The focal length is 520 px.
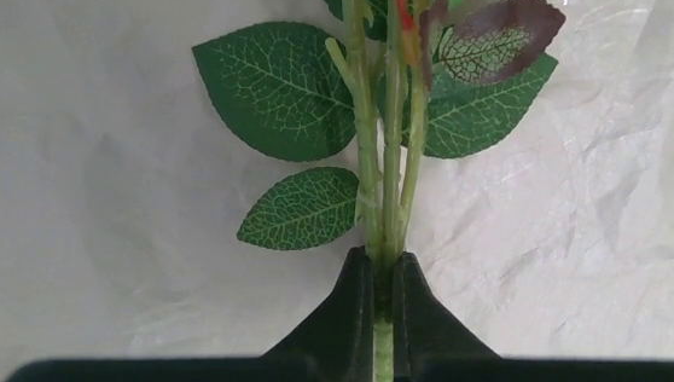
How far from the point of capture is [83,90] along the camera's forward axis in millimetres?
131

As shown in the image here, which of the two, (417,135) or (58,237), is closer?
(417,135)

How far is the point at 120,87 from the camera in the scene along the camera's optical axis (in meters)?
0.131

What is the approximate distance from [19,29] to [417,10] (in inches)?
3.53

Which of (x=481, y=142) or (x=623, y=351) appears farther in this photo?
(x=623, y=351)

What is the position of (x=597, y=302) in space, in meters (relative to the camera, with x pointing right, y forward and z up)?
(0.081, 0.152, -0.035)

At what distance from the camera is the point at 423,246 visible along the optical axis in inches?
5.65

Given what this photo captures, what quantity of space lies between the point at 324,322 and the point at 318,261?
0.057m

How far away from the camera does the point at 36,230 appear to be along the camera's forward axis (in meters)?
0.145

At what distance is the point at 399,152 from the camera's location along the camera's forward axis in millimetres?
124

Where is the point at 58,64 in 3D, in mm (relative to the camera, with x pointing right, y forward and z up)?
(-64, 128, 29)

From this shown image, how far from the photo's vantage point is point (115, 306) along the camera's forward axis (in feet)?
0.509

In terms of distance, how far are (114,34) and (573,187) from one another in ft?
0.403

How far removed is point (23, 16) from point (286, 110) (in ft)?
0.200

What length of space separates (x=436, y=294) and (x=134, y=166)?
0.089 metres

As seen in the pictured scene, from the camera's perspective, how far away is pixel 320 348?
0.081 m

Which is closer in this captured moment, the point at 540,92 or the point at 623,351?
the point at 540,92

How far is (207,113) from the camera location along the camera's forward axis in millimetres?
133

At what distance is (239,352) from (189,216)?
0.048 meters

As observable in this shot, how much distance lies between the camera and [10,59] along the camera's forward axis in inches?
5.04

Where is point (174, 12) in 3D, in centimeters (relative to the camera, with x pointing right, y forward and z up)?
(-3.7, 12.4, 4.1)
